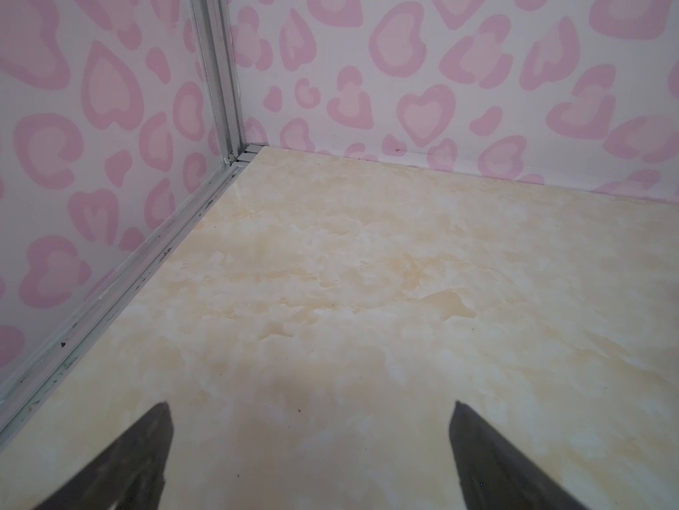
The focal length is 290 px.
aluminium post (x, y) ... (221, 77)
